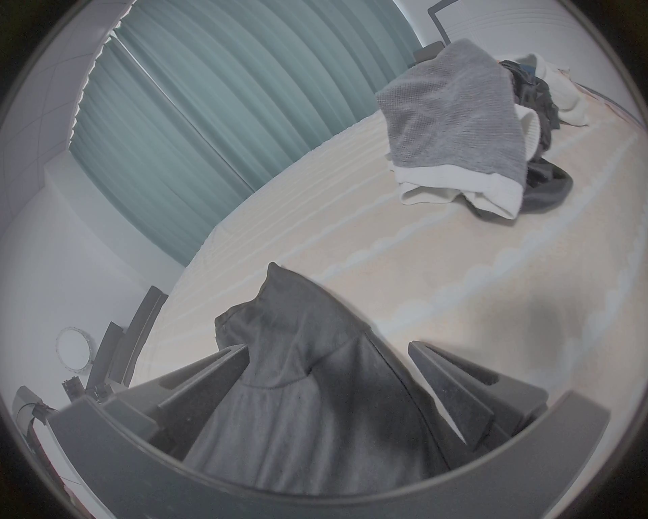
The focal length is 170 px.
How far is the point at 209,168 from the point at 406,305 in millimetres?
1618

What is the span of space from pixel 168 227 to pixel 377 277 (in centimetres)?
227.5

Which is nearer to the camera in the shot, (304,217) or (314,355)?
(314,355)

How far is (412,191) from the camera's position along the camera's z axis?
0.183 metres

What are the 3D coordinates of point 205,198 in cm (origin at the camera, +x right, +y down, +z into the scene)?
(-106.8, -55.1, 134.9)

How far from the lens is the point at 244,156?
1115 mm

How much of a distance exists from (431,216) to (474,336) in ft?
0.386

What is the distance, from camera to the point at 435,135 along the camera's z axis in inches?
5.76

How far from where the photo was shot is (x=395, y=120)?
168 mm

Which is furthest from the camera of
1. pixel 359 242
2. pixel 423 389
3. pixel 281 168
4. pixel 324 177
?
pixel 281 168

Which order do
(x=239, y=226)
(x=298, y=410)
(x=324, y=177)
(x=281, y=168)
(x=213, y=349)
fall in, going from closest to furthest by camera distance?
(x=298, y=410) < (x=213, y=349) < (x=324, y=177) < (x=239, y=226) < (x=281, y=168)

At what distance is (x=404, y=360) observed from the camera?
3.79 inches

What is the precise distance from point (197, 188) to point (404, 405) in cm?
180.1

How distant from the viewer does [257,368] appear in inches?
5.74

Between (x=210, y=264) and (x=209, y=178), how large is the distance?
1.072 metres

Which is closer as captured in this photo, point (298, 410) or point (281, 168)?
point (298, 410)

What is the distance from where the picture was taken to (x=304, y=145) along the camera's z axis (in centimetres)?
108.0

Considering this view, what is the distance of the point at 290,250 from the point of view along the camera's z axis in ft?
0.898

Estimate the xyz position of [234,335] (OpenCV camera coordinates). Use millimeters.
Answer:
(-107, 91, 187)

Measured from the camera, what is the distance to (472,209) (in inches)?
5.04

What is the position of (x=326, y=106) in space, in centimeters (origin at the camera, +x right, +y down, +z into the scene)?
(2.0, -96.3, 88.1)

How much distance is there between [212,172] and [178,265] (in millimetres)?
1498
